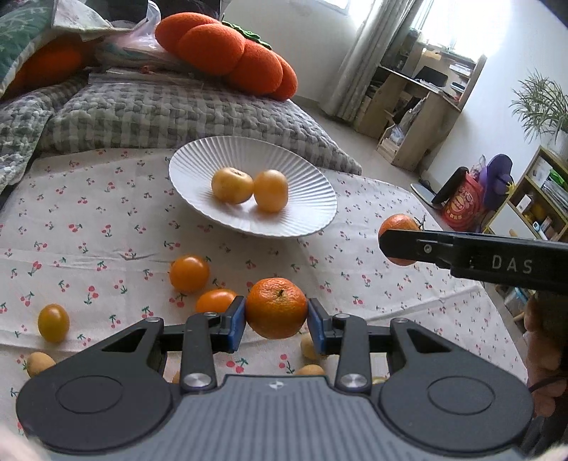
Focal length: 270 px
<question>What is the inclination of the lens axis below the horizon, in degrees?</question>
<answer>39°.</answer>
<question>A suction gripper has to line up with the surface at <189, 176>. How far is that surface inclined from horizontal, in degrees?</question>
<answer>26°.</answer>
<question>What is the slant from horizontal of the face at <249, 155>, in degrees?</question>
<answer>28°.</answer>
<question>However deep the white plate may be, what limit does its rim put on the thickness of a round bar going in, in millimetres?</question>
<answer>196 mm.</answer>
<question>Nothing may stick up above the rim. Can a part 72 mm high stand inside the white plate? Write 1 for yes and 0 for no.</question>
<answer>0</answer>
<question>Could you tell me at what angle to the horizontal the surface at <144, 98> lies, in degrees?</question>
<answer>9°.</answer>
